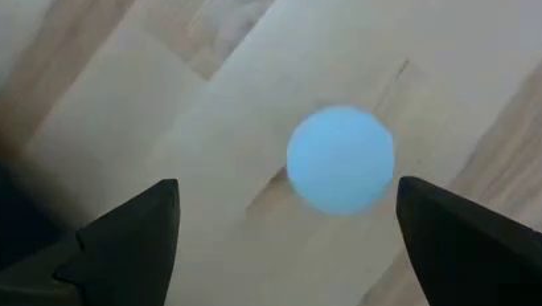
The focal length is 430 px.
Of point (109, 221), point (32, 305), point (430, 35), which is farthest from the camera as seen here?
point (430, 35)

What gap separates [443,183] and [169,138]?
0.107m

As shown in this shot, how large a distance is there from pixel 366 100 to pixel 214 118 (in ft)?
0.193

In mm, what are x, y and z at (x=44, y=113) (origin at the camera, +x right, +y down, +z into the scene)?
(-94, -16, 172)

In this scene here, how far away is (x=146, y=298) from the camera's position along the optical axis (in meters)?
0.083

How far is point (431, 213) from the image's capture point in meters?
0.092

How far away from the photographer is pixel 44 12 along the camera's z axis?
167 millimetres

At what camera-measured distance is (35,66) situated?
0.170 metres

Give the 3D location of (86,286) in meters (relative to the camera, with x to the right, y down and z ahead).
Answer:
(-0.026, 0.019, 0.060)

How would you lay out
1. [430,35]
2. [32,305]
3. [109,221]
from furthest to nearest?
1. [430,35]
2. [109,221]
3. [32,305]

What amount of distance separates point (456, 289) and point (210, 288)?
0.113m

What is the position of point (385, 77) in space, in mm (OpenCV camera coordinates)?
(43, -28, 162)

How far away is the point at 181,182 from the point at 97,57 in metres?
0.061

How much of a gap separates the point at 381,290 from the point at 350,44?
0.095m

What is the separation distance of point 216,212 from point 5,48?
4.38 inches

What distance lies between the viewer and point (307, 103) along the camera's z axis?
0.540 feet

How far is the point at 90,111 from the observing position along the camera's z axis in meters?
0.171

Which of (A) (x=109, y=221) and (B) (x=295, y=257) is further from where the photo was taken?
(B) (x=295, y=257)

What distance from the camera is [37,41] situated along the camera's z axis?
16.8 cm

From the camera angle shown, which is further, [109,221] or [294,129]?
[294,129]

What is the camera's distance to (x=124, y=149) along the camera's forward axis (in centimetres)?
17.2

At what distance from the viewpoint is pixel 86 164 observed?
0.569 ft
